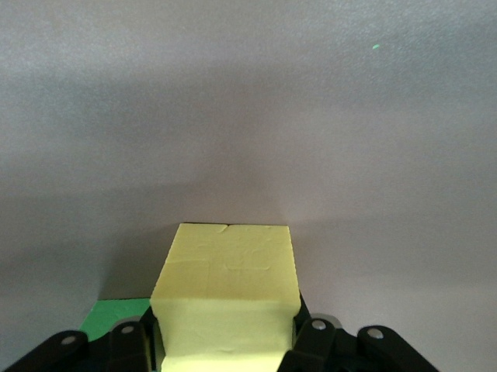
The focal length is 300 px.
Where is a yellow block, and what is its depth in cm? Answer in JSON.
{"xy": [225, 301], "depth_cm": 11.8}
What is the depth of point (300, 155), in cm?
15.5
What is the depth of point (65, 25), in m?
0.136
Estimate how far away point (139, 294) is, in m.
0.195
